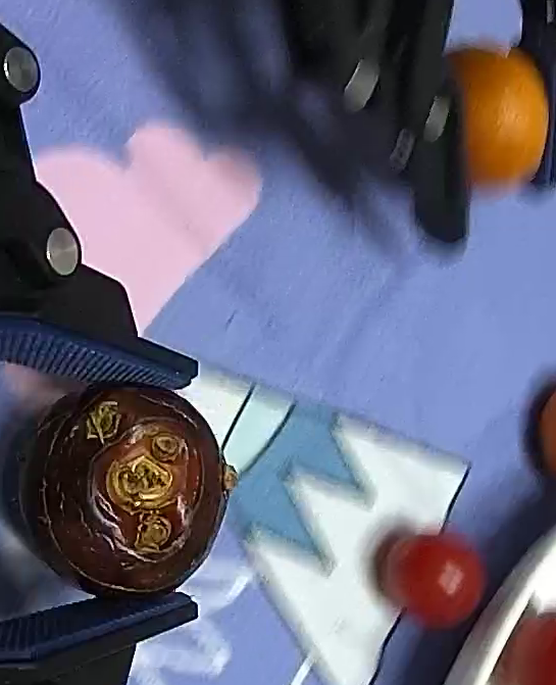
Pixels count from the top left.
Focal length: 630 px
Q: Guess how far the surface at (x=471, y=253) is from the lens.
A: It's about 22.2cm away.
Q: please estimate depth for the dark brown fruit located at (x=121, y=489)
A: About 10.3cm from the camera.
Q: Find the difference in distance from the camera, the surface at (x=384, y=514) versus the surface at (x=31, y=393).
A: The surface at (x=384, y=514) is farther by 4.7cm.
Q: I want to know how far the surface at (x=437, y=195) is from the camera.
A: It's roughly 16.1cm from the lens.
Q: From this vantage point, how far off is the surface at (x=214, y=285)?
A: Looks like 16.2cm.
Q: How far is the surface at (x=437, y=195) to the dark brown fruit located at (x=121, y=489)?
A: About 11.0cm apart.
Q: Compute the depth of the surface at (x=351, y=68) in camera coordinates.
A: Maybe 12.0cm.
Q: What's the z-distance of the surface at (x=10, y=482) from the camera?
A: Close to 12.5cm.
